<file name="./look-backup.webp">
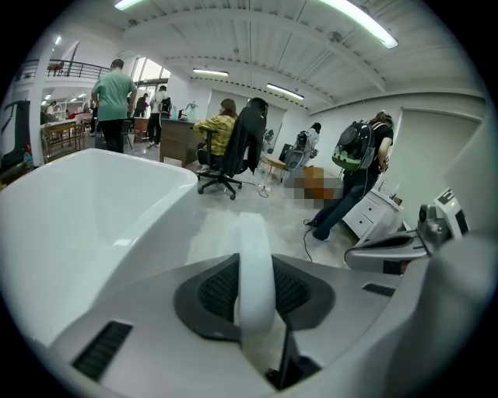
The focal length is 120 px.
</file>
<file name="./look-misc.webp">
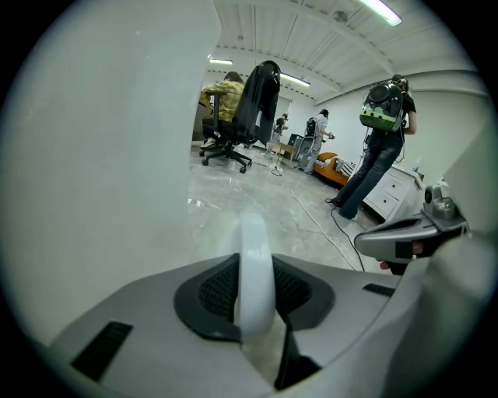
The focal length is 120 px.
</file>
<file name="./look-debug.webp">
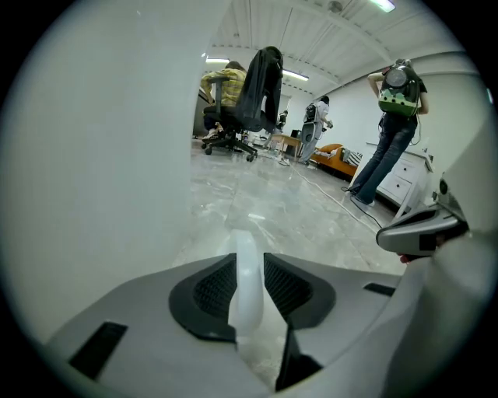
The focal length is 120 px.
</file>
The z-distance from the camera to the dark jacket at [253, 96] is 0.71 m.
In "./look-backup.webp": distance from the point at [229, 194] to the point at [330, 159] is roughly 2.81 m
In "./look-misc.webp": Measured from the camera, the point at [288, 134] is 4.16 m away.
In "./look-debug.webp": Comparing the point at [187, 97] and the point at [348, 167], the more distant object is the point at [348, 167].
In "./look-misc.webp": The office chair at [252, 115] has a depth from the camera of 0.88 m.
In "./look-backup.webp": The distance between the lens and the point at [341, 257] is 0.96 m.
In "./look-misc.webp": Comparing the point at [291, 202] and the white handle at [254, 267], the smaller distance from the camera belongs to the white handle at [254, 267].
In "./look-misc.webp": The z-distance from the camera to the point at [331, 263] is 0.41 m.
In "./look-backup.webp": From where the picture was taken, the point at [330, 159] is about 2.63 m away.
